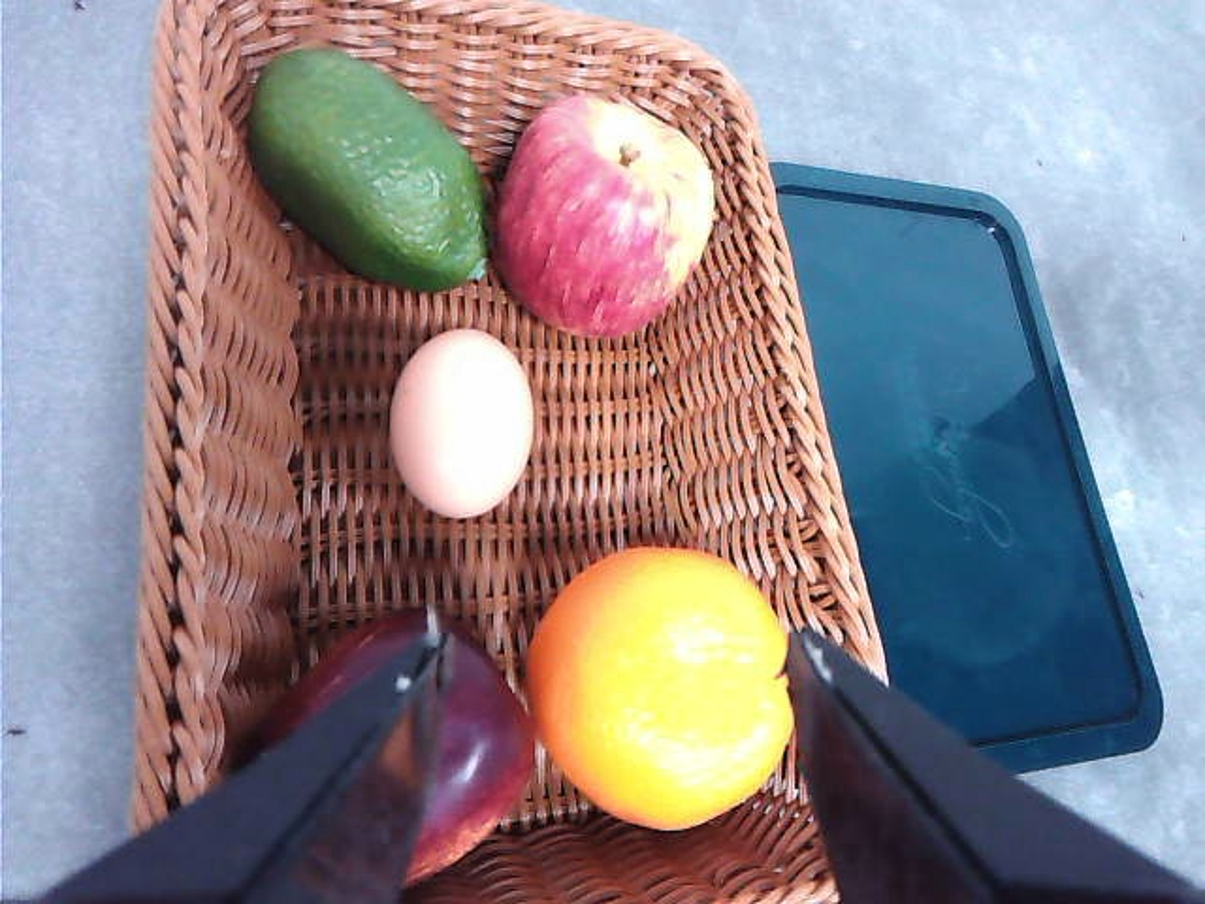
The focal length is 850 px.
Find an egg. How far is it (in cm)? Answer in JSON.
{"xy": [464, 420], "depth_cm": 25.0}
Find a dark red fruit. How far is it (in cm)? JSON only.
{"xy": [471, 744], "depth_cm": 20.3}
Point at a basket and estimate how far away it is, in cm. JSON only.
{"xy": [209, 471], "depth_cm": 21.2}
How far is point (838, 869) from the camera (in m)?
0.11
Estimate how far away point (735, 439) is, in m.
0.30
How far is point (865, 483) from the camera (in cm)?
35.9
